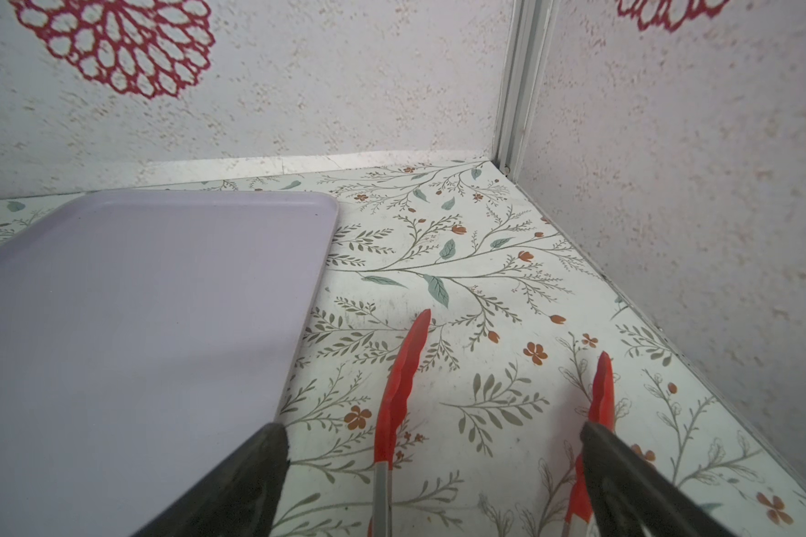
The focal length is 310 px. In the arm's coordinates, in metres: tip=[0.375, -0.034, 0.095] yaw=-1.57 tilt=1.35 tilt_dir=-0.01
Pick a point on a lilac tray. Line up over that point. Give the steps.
Lilac tray: pixel (160, 288)
Going straight down, the gripper lands at: (429, 524)
Offset right in the image ≈ -0.216 m
Offset up in the image ≈ 0.140 m
Image right, in the arm's axes = (cos(yaw), sin(yaw)) = (cos(-1.57), sin(-1.57)) = (0.001, -1.000)
Image up, in the arm's axes = (-sin(yaw), cos(yaw)) = (1.000, 0.001)
Move = offset right × image right + offset up × image up = -0.216 × (0.001, -1.000) + 0.140 × (1.000, 0.001) = (0.140, 0.216) m
New position = tip + move = (0.375, -0.034) + (0.140, 0.216) = (0.515, 0.182) m
Length of the move = √(0.140² + 0.216²) = 0.257 m
Lined up already (within 0.02 m)? 0.257 ≥ 0.02, so no
